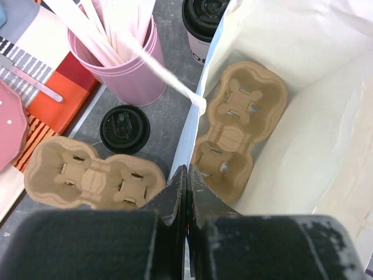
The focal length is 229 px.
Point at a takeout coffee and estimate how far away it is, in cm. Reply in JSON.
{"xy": [202, 23], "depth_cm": 30.6}
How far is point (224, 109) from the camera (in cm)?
32.8
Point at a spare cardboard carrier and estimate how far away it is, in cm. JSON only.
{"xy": [93, 175], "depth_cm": 34.5}
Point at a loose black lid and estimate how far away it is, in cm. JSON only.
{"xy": [125, 128], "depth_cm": 39.6}
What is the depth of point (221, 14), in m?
0.308
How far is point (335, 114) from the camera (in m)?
0.226
